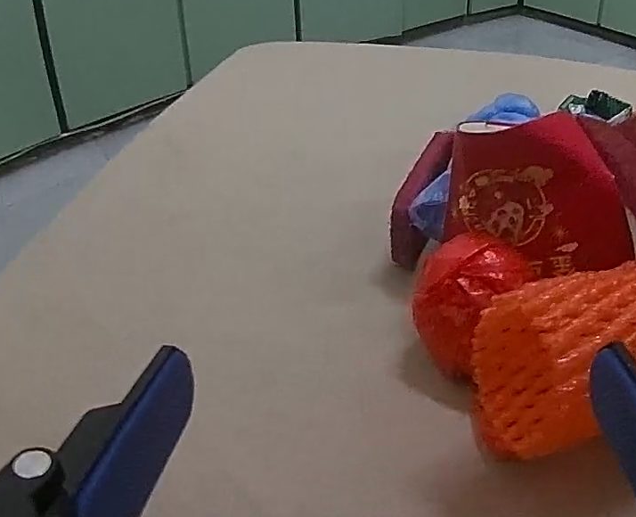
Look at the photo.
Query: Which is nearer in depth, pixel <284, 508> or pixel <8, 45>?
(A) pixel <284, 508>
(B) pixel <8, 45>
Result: A
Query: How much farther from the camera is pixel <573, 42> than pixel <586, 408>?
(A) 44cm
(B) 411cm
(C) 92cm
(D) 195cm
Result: D
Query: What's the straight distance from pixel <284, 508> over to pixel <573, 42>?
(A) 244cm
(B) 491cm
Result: A
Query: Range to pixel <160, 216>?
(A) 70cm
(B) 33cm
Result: B
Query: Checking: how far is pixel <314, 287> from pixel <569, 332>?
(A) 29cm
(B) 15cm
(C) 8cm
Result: B
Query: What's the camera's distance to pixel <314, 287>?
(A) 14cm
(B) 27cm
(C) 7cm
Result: B
